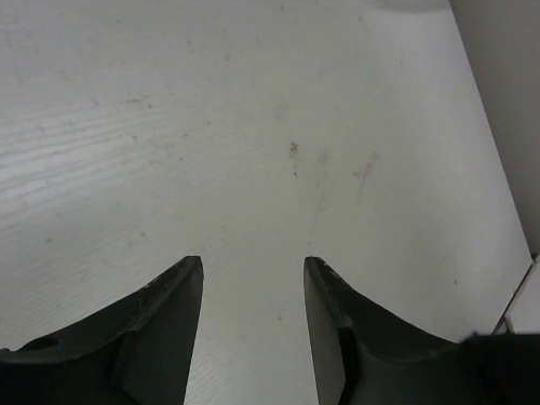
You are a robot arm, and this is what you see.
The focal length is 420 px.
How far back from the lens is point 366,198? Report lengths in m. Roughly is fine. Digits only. 0.35
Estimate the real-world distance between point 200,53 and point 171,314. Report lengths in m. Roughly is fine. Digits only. 0.19
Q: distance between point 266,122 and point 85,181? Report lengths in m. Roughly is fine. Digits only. 0.13
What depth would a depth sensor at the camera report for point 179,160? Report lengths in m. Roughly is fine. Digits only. 0.23
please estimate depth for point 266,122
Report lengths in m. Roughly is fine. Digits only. 0.28
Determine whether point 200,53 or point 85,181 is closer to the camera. point 85,181
